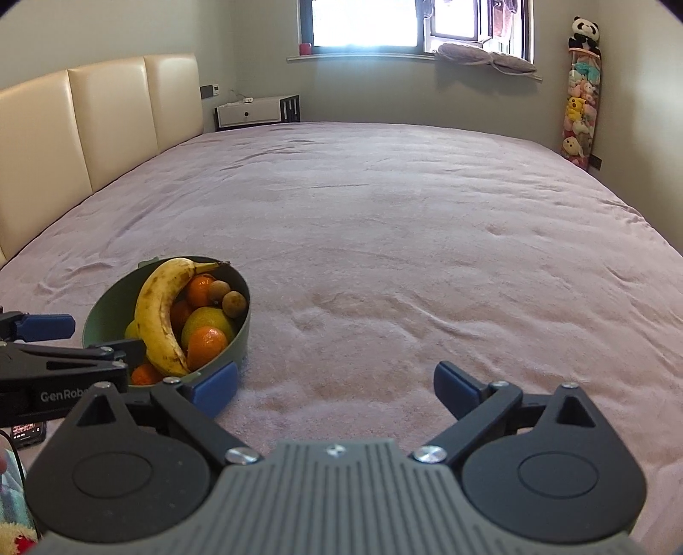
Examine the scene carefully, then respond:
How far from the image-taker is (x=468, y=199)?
0.66 metres

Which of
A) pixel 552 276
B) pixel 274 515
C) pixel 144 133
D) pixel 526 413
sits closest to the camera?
pixel 274 515

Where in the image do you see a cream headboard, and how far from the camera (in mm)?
(86,128), 810 mm

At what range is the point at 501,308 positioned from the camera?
0.38 m

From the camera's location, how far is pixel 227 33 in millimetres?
1729

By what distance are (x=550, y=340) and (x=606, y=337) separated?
105 mm

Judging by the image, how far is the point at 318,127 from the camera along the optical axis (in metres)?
1.42

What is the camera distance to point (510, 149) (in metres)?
1.11

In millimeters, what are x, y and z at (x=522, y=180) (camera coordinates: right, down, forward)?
(550, -315, 796)

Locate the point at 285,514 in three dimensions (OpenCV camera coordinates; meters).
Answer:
(-0.008, 0.037, 0.042)

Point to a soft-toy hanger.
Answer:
[583,98]

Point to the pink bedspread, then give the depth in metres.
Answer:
(406, 235), 0.535 metres

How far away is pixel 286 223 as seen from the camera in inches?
23.42

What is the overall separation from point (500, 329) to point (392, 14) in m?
2.55

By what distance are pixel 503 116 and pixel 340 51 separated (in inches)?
50.64

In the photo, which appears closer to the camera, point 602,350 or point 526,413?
point 526,413

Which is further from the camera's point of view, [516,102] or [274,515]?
[516,102]

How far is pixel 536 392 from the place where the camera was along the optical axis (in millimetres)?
273

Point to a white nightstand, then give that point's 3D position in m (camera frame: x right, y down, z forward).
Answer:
(256, 111), at (-0.520, -1.147, 1.825)

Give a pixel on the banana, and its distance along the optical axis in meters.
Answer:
[160, 316], 0.284 meters

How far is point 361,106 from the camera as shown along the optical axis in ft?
6.78

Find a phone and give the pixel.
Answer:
(26, 431)

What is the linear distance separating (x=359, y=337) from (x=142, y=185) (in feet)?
3.17
